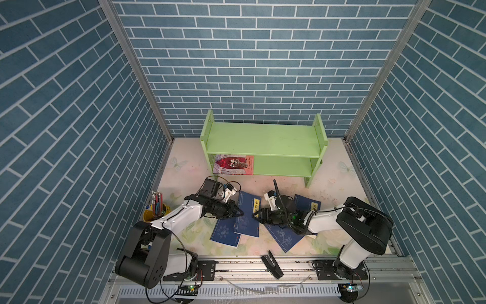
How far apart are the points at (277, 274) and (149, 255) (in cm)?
50.5
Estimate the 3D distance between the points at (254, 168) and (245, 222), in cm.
25.6
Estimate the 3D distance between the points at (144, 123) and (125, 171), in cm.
29.1
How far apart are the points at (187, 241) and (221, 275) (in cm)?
20.9
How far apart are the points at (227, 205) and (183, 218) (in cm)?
25.2
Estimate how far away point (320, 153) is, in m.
0.777
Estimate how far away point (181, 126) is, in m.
1.226
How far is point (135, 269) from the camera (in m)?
0.414
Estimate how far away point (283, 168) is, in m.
0.932
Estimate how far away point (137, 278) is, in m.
0.410
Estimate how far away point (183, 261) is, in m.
0.608
